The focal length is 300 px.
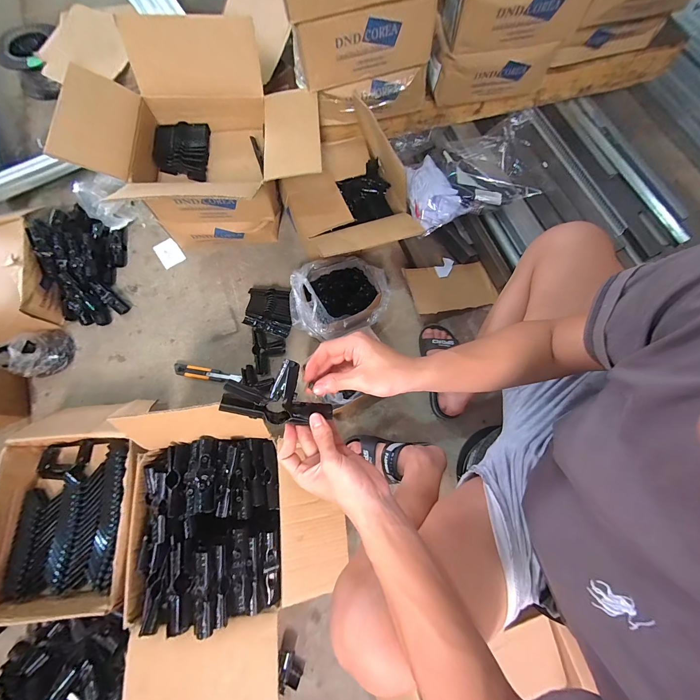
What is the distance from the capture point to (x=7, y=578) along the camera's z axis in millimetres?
619

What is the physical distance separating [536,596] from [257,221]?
0.958 m

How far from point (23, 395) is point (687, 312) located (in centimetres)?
124.5

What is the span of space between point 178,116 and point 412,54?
24.13 inches

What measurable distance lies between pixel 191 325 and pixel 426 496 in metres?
0.756

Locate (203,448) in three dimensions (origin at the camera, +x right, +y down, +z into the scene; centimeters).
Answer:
(-29.2, 19.8, 59.8)

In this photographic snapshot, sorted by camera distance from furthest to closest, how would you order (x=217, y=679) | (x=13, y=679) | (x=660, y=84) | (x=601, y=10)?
(x=660, y=84) → (x=601, y=10) → (x=13, y=679) → (x=217, y=679)

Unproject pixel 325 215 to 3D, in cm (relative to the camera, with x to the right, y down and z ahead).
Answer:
(-6.5, -37.3, 82.4)

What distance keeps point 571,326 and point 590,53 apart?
1.071 metres

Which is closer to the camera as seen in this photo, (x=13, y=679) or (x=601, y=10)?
(x=13, y=679)

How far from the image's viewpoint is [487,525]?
0.471 meters

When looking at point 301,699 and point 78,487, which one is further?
point 78,487

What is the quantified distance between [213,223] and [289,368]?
64.6 cm

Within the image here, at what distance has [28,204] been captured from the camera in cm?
95.8

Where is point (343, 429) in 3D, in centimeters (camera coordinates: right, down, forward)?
(-1.6, 20.4, 76.8)

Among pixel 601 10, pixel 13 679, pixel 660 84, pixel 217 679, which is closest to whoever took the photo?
pixel 217 679

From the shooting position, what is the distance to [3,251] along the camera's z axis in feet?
2.482

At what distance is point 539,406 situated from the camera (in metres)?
0.527

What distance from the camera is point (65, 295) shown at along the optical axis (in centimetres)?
81.4

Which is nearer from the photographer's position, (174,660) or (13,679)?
(174,660)

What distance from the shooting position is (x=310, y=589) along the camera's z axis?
0.572 metres

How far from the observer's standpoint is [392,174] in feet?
2.474

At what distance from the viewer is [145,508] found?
0.614m
